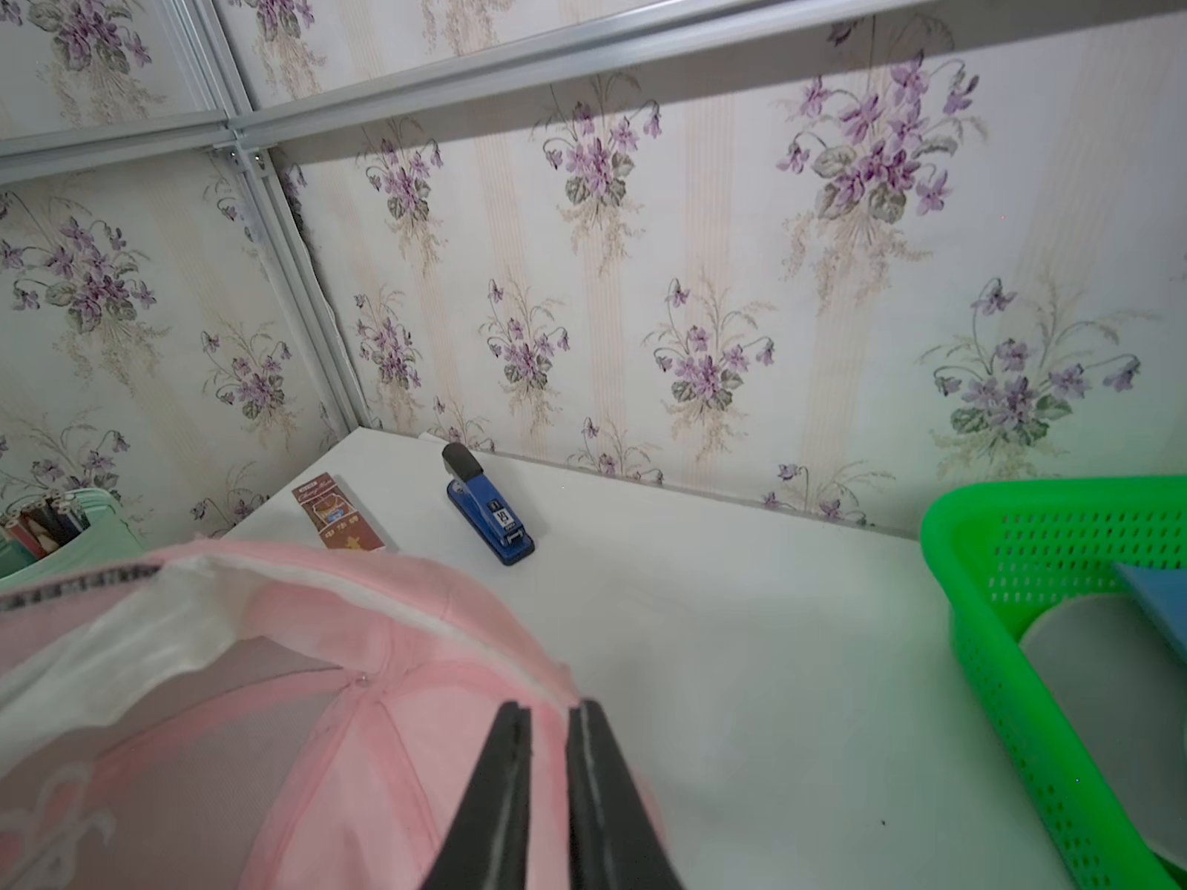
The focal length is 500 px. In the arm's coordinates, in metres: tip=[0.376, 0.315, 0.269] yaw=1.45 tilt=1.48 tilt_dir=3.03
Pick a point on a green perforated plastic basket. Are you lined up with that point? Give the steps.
Green perforated plastic basket: pixel (1026, 545)
Spot straight below the gripper: below the image
Error right in the image ≈ 0.303 m
Error up in the image ≈ 0.202 m
Image right, in the arm's axes = (cos(yaw), sin(yaw)) = (cos(1.45), sin(1.45)) = (0.121, 0.993)
Image up, in the arm's axes = (-sin(yaw), cos(yaw)) = (-0.993, 0.121)
Move = error right × image right + error up × image up = 0.303 × (0.121, 0.993) + 0.202 × (-0.993, 0.121) = (-0.164, 0.325) m
New position = tip + move = (0.376, 0.315) + (-0.164, 0.325) = (0.212, 0.640) m
Length of the move = √((-0.164)² + 0.325²) = 0.364 m
Lined up (within 0.02 m)? 0.364 ≥ 0.02, so no
